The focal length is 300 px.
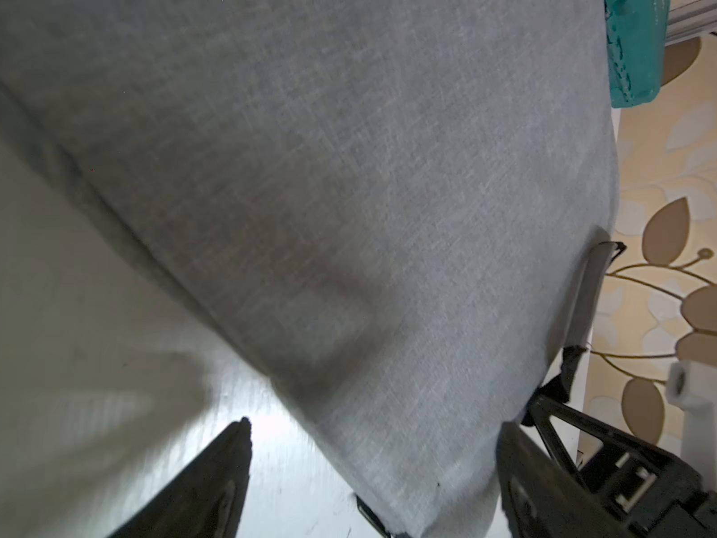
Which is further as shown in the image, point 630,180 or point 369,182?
point 630,180

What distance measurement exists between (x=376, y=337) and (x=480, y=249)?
0.218ft

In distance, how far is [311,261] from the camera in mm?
88

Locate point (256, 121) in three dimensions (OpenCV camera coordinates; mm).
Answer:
(-24, -33, 73)

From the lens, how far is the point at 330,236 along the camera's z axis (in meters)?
0.090

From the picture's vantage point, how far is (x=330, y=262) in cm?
9.2

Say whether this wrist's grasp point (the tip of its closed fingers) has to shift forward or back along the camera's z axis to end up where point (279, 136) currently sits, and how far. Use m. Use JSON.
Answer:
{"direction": "back", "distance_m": 0.019}

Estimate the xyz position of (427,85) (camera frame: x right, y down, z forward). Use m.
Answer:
(0.025, -0.060, 0.104)

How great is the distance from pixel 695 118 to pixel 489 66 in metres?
0.620

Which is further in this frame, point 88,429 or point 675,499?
point 675,499

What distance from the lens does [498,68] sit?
13.1cm

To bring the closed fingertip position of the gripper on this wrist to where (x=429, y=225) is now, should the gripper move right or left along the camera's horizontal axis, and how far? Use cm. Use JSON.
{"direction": "right", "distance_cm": 2.2}

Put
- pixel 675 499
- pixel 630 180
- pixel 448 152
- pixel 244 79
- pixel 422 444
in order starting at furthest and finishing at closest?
pixel 630 180 > pixel 675 499 > pixel 422 444 > pixel 448 152 > pixel 244 79

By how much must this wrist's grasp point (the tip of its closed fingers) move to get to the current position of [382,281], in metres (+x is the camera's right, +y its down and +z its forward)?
(0.003, -0.046, 0.010)

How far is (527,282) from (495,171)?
0.072 meters

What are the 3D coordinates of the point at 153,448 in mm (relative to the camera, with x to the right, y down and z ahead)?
(-63, 52, 98)

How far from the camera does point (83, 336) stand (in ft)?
0.277

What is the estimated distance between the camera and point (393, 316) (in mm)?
111

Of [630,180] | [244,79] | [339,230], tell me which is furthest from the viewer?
[630,180]

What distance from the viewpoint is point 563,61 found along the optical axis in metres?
0.180

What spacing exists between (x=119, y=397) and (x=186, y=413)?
0.064 feet

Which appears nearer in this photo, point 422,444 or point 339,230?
point 339,230

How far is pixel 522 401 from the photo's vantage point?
206 millimetres

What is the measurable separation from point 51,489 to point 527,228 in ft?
0.687

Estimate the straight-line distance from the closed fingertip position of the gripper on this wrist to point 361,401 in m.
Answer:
0.016

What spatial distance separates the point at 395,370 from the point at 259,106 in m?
0.095

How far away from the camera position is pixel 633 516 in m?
0.178
